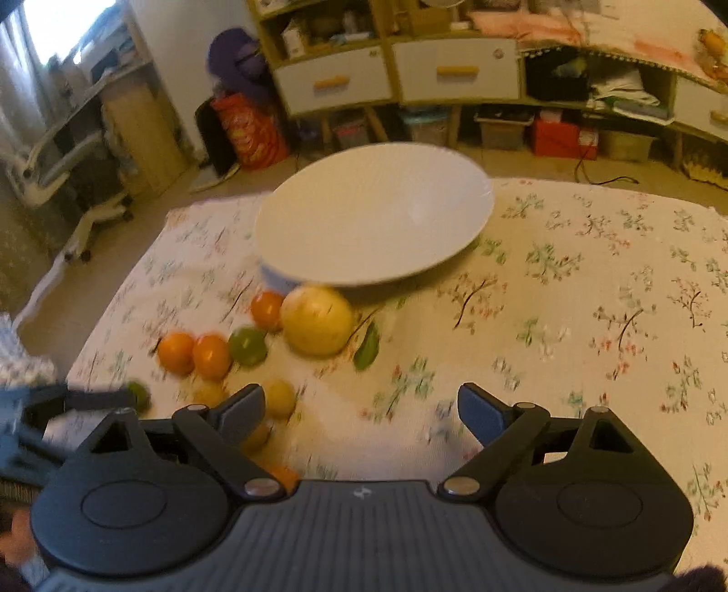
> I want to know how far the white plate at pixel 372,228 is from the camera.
I'd say 0.309m.
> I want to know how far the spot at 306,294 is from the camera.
I'd say 0.218m.
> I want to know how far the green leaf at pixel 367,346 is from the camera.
I'd say 0.231m.
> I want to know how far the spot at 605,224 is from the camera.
I'd say 0.247m.
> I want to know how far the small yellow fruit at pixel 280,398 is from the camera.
I'd say 0.203m.
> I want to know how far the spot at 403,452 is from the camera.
I'd say 0.178m.
